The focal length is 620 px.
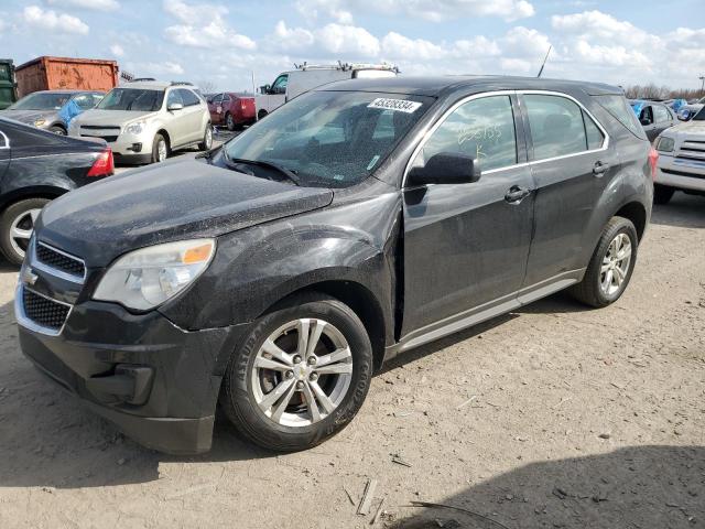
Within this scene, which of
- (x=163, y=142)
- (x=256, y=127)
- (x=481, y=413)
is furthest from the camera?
(x=163, y=142)

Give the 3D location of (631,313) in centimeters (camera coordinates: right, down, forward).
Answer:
(225, 40, 498)

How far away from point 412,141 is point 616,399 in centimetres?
192

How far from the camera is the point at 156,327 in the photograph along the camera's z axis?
8.22 ft

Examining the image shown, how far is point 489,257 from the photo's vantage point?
146 inches

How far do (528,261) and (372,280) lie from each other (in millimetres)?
1401

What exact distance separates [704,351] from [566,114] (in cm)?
192

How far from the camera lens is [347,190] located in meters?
3.15

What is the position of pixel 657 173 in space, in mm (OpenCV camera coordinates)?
(4575, -1365, 9266)

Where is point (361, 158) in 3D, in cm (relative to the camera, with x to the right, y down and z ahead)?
(5, -58, 338)

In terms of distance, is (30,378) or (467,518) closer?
(467,518)

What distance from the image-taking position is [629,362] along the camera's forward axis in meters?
4.11

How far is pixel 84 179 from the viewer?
5.80 meters

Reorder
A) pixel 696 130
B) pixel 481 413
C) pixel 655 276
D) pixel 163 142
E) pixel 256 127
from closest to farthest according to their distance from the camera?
pixel 481 413 < pixel 256 127 < pixel 655 276 < pixel 696 130 < pixel 163 142

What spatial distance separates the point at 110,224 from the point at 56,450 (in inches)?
45.9

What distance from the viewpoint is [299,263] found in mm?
2793

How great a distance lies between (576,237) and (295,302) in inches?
95.7

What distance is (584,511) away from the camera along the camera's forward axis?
8.68 feet

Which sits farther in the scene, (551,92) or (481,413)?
(551,92)

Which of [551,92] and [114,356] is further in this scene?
[551,92]

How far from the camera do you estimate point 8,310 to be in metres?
4.70

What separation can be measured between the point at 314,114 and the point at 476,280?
1.48 m

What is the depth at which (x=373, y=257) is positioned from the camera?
10.1ft
